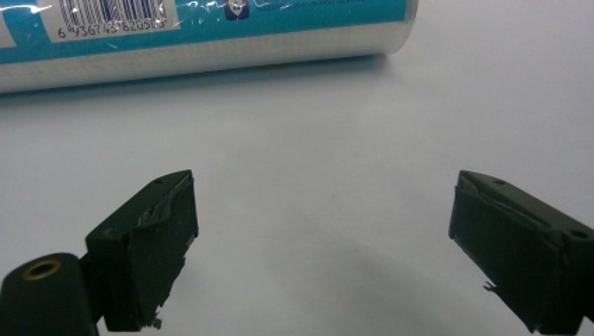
Along the camera's viewing axis, pixel [565, 212] is 5.8 inches out.
From the lens, pixel [292, 69] is about 7.6 inches away.
As for pixel [67, 157] and pixel [464, 20], the farther away is pixel [464, 20].
Measured from the camera, the tube @ [210, 35] is 6.2 inches away.
From the viewpoint, pixel [498, 276] is farther than pixel [16, 282] by approximately 0.9 inches.
Pixel [516, 147] is at a depth of 6.6 inches.
